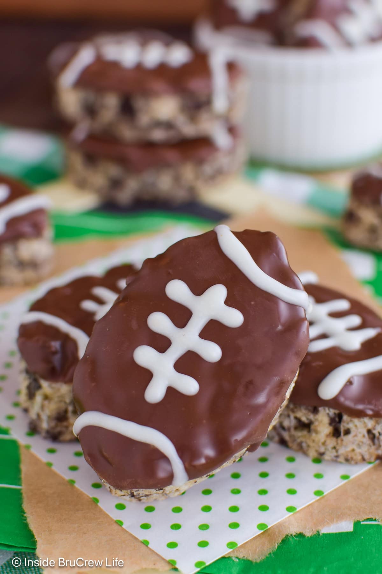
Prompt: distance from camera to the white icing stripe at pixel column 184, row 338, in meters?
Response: Maybe 0.267 meters.

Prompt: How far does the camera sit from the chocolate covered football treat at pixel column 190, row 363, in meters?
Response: 0.265 meters or so.

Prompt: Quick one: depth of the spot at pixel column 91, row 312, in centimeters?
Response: The depth is 30.8 centimeters.

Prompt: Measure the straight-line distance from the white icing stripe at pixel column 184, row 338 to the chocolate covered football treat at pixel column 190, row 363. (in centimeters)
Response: Looks like 0.7 centimeters.

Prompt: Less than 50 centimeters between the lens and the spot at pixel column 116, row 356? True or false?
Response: true

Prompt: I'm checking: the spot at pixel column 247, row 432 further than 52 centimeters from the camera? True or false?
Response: false

